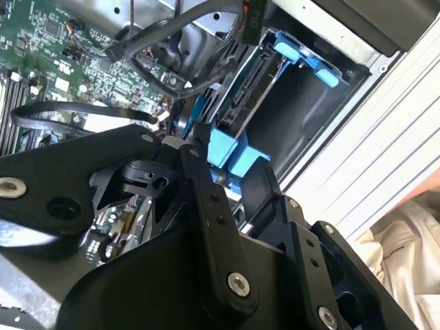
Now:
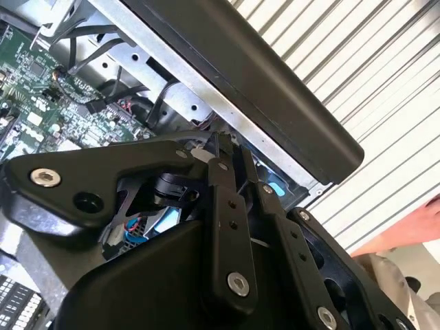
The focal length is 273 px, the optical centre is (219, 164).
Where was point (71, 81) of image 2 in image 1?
[87, 34]
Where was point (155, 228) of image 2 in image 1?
hidden
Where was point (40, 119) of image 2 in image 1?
[67, 84]
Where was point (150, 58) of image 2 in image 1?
out of view
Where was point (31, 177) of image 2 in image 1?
on the gripper
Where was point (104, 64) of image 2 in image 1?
[115, 9]
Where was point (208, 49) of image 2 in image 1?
out of view
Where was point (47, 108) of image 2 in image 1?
[71, 70]
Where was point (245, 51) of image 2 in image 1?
out of view
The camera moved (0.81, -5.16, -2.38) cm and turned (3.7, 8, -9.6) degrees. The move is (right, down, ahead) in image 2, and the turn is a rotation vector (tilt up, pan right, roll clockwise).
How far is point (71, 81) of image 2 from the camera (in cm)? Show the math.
In image 1: (87, 34)
Lens distortion: small
Corrected for the turn = (87, 34) rotated by (-3.7, -8, 9.6) degrees = (66, 22)
Disparity in y = 22 - 81 = -59 px
Pixels from centre = 22 - 164 = -142 px
Depth = (focal length * move down - pixels from centre * move ahead) / disparity = (273 * (-5.16) - (-142) * (-2.38)) / (-59) = (-1408.68 - 337.96) / (-59) = -1746.64 / (-59) = 29.6 cm
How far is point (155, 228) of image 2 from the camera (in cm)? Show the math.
In image 1: hidden, so can't triangulate
Estimated depth ≈ 22.5 cm
